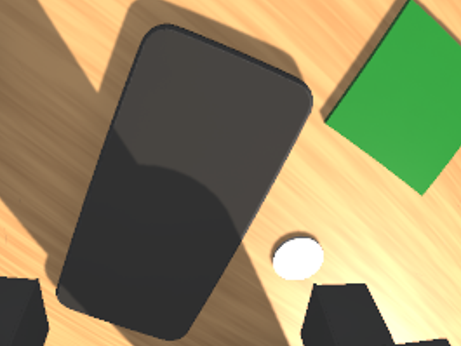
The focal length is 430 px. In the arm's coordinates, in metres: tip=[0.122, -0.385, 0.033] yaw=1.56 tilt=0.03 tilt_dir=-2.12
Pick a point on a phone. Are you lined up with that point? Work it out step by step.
Phone: pixel (178, 181)
Going straight down, the gripper lands at: (182, 173)
Offset right in the image: about -0.002 m
Offset up in the image: about -0.004 m
Image right, in the arm's axes = (cos(yaw), sin(yaw)) = (cos(1.56), sin(1.56)) = (0.011, 1.000)
Image up, in the arm's axes = (-sin(yaw), cos(yaw)) = (-1.000, 0.011)
Move = offset right * image right + offset up * image up = -0.002 * (0.011, 1.000) + (-0.004) * (-1.000, 0.011) = (0.004, -0.002) m
Target = tip + move = (0.122, -0.385) + (0.004, -0.002) = (0.126, -0.387) m
Distance to move = sqrt(0.004^2 + (-0.002)^2) = 0.004 m
Lined up (within 0.02 m)? 0.004 < 0.02, so yes
